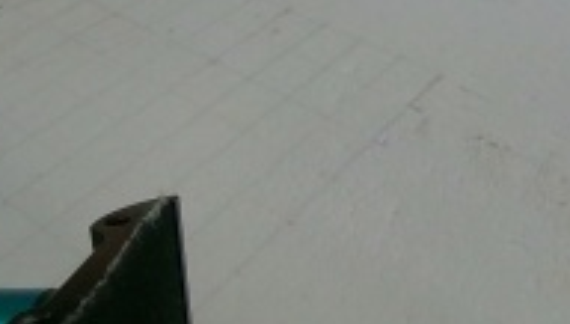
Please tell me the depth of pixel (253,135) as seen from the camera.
0.234 metres.

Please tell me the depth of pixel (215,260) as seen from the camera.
0.194 metres.

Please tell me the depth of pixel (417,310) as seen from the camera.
0.177 metres.

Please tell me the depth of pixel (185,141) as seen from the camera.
0.233 metres.

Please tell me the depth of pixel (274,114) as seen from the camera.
0.242 metres.

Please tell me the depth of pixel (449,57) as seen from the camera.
0.263 metres.

